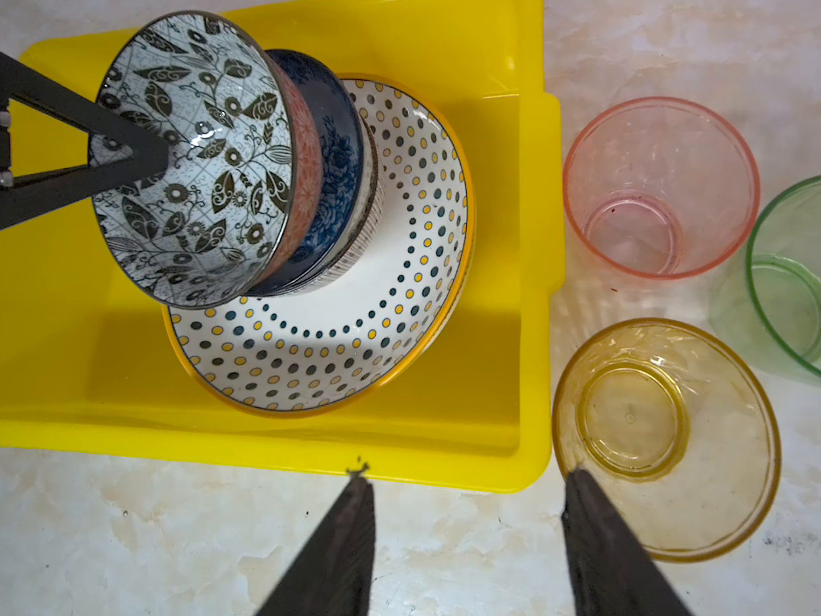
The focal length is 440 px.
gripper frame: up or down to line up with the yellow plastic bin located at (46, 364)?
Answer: For pointing at the yellow plastic bin located at (46, 364), the required vertical shift in the gripper's own frame is down.
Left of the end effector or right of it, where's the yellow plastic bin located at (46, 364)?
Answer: It's left for the yellow plastic bin located at (46, 364).
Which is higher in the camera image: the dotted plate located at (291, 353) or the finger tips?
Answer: The dotted plate located at (291, 353) is higher in the camera image.
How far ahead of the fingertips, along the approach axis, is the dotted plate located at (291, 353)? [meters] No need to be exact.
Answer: Close to 0.15 m.
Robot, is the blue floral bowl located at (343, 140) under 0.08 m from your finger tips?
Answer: no
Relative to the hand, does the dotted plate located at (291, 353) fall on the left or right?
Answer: It's left for the dotted plate located at (291, 353).
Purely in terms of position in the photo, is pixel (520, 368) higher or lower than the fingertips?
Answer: Pixel (520, 368) is higher in the photo.
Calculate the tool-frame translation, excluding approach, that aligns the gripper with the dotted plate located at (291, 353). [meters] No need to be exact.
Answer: To line the gripper up with the dotted plate located at (291, 353) in its own frame, it should move 0.11 m to the left and 0.09 m down.
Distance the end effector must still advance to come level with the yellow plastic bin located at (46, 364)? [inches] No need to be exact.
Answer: Around 7 in to go.
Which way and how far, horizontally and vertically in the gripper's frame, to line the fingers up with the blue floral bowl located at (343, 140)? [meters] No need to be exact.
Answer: In gripper coordinates, pointing the fingers straight at the blue floral bowl located at (343, 140) calls for a shift of 0.06 m to the left and 0.03 m up.
